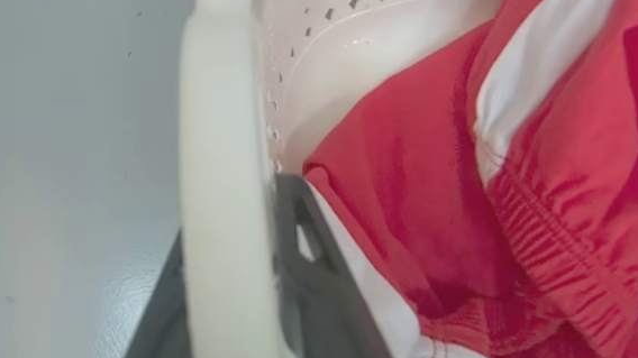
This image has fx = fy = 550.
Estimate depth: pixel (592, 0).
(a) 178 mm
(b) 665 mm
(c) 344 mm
a

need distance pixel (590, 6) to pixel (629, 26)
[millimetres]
14 mm

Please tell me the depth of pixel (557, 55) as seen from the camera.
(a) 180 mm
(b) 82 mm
a

